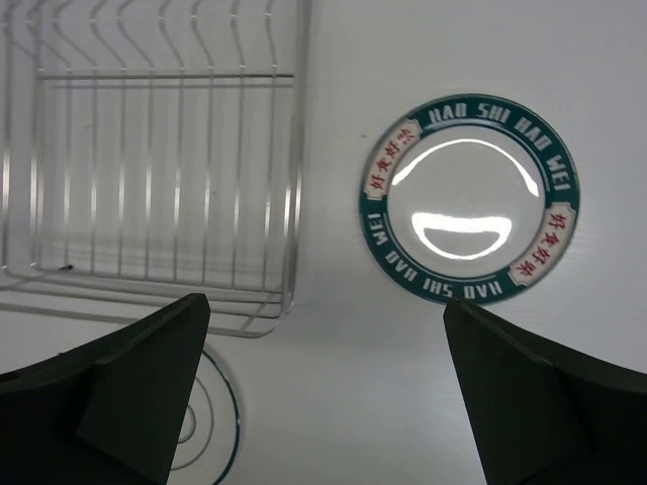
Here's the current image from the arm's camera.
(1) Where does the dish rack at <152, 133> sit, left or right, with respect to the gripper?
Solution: left
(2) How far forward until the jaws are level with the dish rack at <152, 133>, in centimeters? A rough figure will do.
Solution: 27 centimeters
